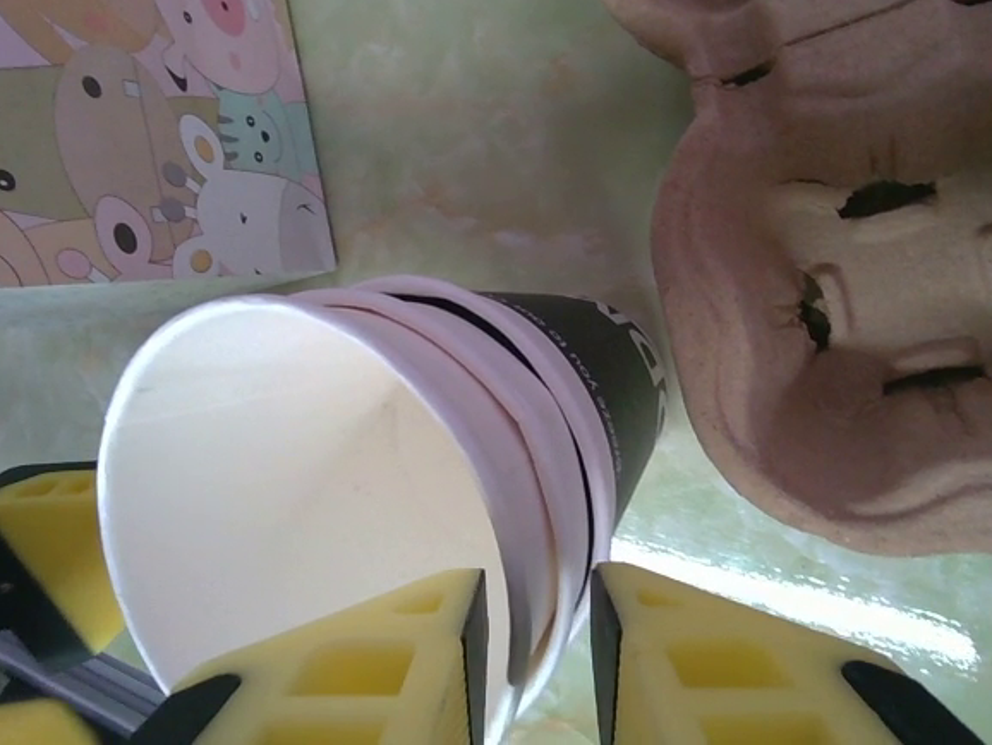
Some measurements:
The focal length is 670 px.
How far must I translate sideways so my jaws align with the brown pulp cup carrier at (865, 263)?
Answer: 0.085 m to the right.
the 3d offset from hand to the white paper bag at (129, 95) in hand frame
Answer: 0.120 m to the left / 0.054 m up / 0.139 m forward.
If we only count the gripper's forward direction, how far is the brown pulp cup carrier at (865, 263) from the fingertips?
Answer: Roughly 0.093 m.
In the end effector's frame, where vertically is the brown pulp cup carrier at (865, 263) compared with the gripper's line of pointing?
Answer: 0.017 m up.
